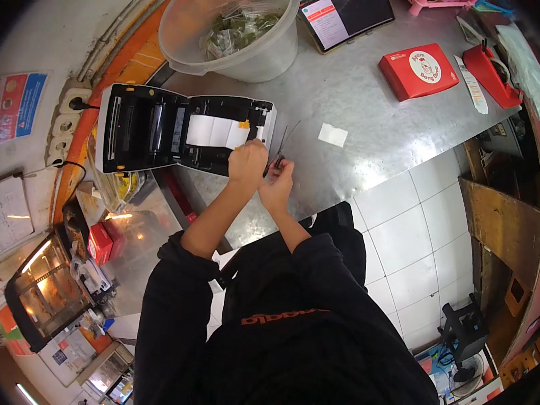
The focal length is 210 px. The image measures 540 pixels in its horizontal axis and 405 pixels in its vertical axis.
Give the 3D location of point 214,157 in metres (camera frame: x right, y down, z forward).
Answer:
(-0.144, -0.117, 0.517)

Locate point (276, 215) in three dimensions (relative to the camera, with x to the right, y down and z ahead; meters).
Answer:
(0.012, 0.025, 0.412)

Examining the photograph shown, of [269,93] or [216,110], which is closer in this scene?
[216,110]

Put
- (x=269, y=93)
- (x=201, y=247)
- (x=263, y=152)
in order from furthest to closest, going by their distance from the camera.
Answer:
1. (x=269, y=93)
2. (x=263, y=152)
3. (x=201, y=247)

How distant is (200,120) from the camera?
0.386 metres

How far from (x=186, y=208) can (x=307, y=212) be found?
332 mm

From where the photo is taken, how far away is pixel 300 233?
1.254ft

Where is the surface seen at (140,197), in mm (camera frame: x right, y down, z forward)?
(-389, -20, 536)

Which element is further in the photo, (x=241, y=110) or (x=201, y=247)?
(x=241, y=110)

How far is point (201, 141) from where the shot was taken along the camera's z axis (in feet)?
1.299

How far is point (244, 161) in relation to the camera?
34.6 cm

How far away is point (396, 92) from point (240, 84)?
38.3 centimetres

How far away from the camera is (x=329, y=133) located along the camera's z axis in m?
0.443

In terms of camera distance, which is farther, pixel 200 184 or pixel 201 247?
pixel 200 184

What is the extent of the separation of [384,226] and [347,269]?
3.299ft

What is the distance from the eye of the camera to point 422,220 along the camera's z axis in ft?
3.489

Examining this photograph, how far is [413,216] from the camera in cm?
106.7

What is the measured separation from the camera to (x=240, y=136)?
0.412m

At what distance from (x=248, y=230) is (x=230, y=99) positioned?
1.094 feet

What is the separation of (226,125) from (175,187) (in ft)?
0.860

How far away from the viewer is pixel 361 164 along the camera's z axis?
1.436 feet

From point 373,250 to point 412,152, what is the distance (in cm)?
97.7

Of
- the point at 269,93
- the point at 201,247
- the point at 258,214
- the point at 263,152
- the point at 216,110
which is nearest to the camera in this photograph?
the point at 201,247
